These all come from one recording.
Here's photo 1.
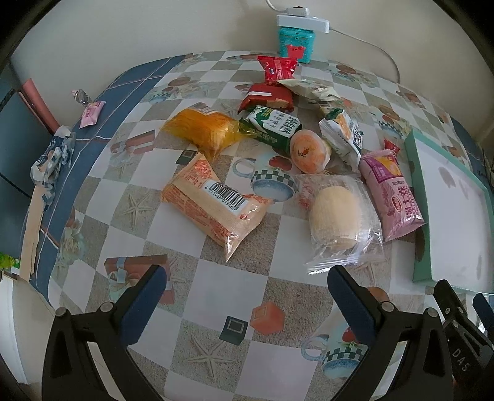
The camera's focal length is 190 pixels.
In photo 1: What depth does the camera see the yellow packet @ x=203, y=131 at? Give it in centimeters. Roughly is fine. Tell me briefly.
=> I'd estimate 19 centimetres.
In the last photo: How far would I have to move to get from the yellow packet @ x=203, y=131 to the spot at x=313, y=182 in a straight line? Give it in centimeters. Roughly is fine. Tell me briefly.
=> Close to 13 centimetres.
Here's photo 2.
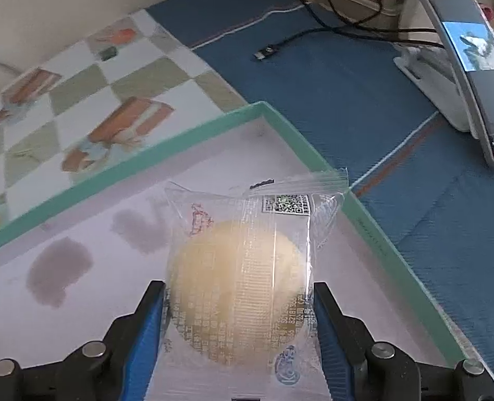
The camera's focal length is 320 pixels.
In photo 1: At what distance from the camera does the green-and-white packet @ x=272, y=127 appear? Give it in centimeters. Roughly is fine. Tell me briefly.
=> Somewhere near 20 centimetres.
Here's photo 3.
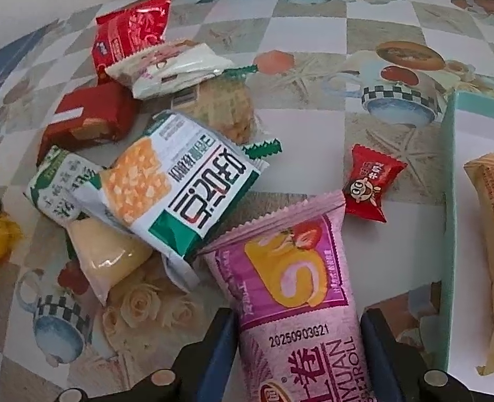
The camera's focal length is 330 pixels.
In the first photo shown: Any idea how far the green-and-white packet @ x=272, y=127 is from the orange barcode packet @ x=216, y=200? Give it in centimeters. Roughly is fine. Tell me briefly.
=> That's roughly 11 centimetres.
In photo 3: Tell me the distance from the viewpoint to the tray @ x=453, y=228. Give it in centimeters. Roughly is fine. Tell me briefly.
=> Its depth is about 11 centimetres.
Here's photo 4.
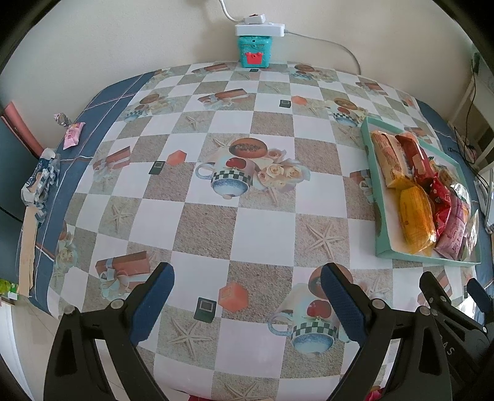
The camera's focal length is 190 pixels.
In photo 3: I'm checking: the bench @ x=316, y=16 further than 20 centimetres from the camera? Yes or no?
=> Yes
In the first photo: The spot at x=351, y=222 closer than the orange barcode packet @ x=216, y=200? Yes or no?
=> Yes
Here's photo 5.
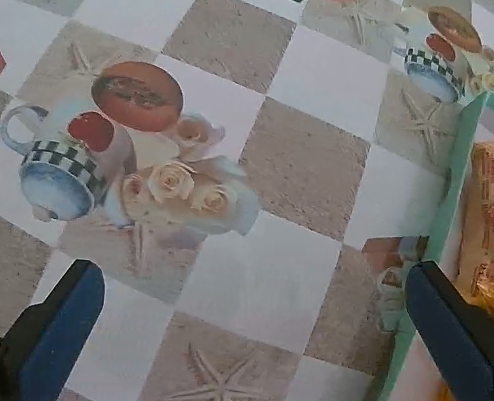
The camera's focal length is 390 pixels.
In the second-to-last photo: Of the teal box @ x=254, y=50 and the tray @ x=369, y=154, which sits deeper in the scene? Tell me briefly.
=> The teal box sits farther back.
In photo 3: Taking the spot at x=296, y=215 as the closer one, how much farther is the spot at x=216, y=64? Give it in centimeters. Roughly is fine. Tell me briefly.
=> The gap is 6 centimetres.
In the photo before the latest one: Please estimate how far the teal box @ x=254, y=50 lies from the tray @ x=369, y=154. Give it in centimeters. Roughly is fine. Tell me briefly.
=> They're about 35 centimetres apart.
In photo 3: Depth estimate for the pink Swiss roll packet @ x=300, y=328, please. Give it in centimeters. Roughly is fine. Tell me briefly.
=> Approximately 10 centimetres.
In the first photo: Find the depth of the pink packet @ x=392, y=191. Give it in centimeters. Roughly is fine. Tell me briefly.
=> I'd estimate 15 centimetres.
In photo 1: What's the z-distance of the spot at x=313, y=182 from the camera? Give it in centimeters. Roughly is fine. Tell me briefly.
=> Roughly 17 centimetres from the viewpoint.
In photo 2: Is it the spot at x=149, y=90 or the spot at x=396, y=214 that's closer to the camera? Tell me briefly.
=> The nearer one is the spot at x=396, y=214.
